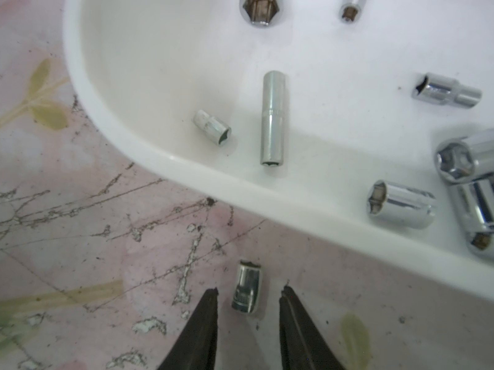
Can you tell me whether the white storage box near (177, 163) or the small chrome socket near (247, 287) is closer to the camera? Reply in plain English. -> Comparing the white storage box near (177, 163) with the small chrome socket near (247, 287), the nearer to the camera is the white storage box.
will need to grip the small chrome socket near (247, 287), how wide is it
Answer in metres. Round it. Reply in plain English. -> The estimated width of the small chrome socket near (247, 287) is 0.01 m.
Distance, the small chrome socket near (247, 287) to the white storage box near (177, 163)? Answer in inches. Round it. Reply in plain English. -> The estimated distance from the white storage box near (177, 163) to the small chrome socket near (247, 287) is 3 in.
